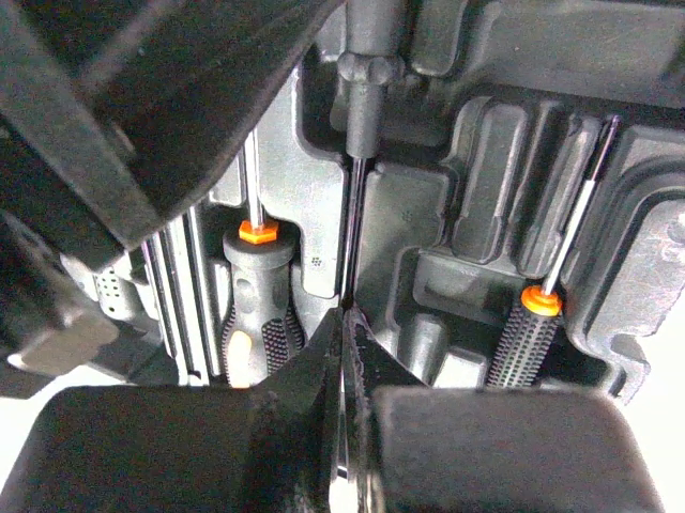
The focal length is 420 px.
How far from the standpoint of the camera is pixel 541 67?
97mm

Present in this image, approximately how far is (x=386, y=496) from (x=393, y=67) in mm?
92

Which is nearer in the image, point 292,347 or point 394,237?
point 394,237

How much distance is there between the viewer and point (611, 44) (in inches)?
3.58

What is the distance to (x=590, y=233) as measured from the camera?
0.311 ft

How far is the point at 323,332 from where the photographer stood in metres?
0.112

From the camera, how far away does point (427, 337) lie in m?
0.134

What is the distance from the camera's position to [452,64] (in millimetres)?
100

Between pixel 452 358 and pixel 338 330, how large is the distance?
0.040 meters

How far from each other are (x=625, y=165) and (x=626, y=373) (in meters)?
0.052

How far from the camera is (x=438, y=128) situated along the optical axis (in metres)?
0.109

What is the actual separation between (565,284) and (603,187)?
0.026 meters

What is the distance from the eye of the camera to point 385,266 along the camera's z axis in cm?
12.4

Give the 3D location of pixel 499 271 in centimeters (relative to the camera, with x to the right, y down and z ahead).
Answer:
(4.3, 0.3, 11.8)

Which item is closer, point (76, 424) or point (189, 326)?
point (76, 424)

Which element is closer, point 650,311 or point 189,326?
point 650,311

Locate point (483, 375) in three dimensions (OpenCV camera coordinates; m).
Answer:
(0.043, 0.036, 0.130)

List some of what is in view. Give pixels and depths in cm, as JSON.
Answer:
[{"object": "slim metal shaft", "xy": [352, 230], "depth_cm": 12.2}, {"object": "black collar", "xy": [363, 70], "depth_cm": 9.6}, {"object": "knurled thin driver", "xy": [528, 340], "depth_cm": 11.6}, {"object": "black-and-orange screwdriver", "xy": [256, 310], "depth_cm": 15.1}]
